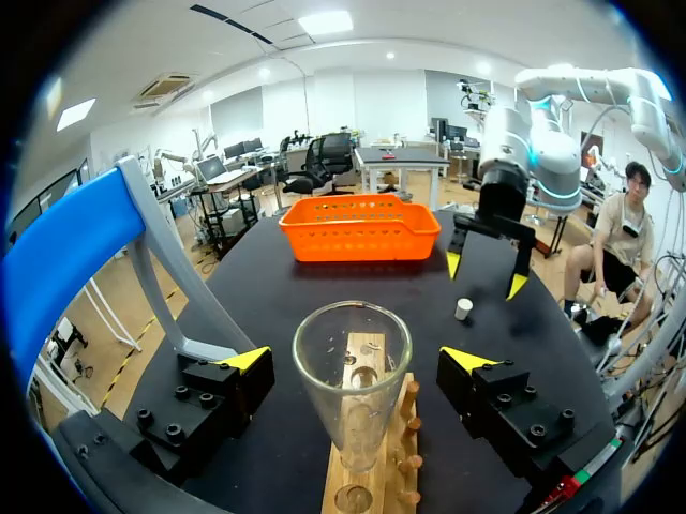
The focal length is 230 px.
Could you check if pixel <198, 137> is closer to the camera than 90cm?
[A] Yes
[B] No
B

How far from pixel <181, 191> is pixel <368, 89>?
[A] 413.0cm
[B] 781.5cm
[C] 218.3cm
A

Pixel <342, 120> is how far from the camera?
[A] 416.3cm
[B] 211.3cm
A

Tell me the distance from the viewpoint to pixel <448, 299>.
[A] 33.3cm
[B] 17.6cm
A

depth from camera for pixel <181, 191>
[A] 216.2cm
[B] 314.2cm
A

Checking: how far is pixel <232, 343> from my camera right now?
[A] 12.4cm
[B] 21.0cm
B

